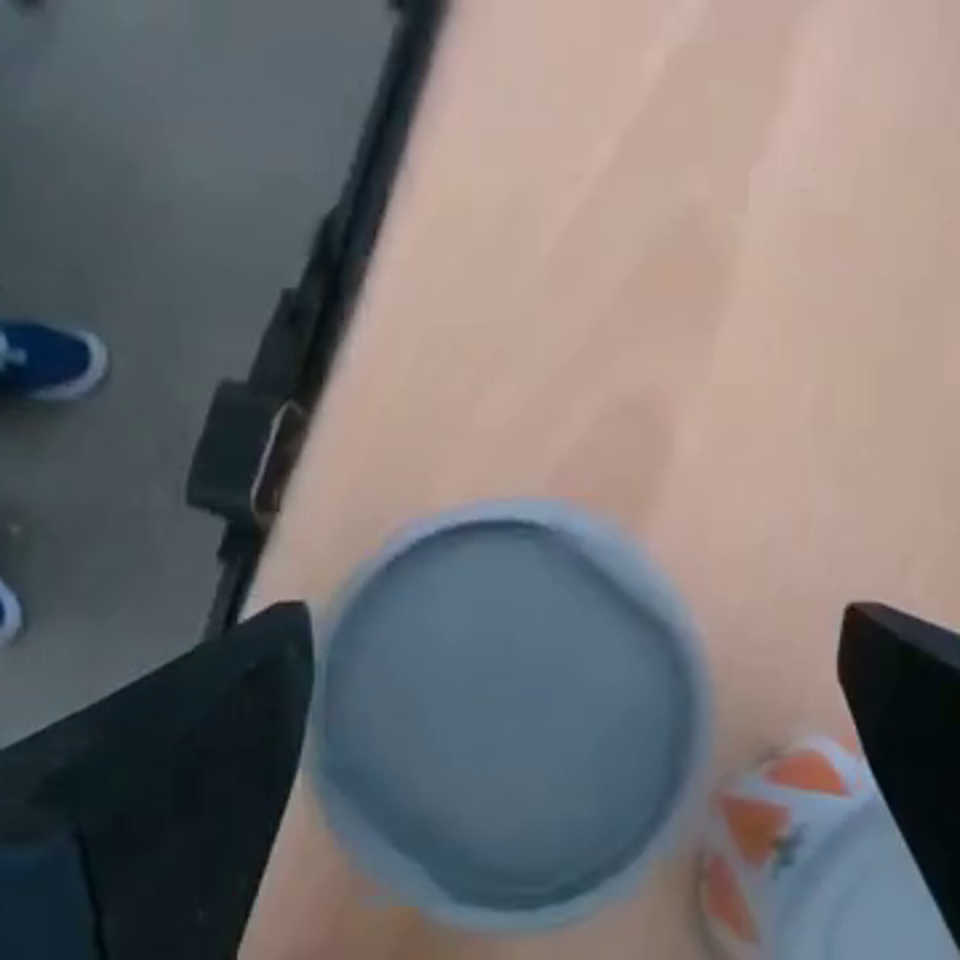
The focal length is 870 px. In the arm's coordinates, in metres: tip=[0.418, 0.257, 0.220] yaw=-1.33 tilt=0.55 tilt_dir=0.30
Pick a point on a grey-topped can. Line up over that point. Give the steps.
Grey-topped can: pixel (513, 708)
Where the gripper would land: (577, 634)
Gap right in the image ≈ -0.011 m
Gap up in the image ≈ -0.012 m
Image right, in the arm's axes = (cos(yaw), sin(yaw)) = (cos(-1.33), sin(-1.33)) = (0.238, -0.971)
Image up, in the arm's axes = (-sin(yaw), cos(yaw)) = (0.971, 0.238)
Move = gap right * image right + gap up * image up = -0.011 * (0.238, -0.971) + (-0.012) * (0.971, 0.238) = (-0.014, 0.008) m
Target = tip + move = (0.418, 0.257) + (-0.014, 0.008) = (0.404, 0.265) m
Distance to move = sqrt((-0.014)^2 + 0.008^2) = 0.016 m
Lined up before moving (within 0.02 m)? 0.016 < 0.02, so yes
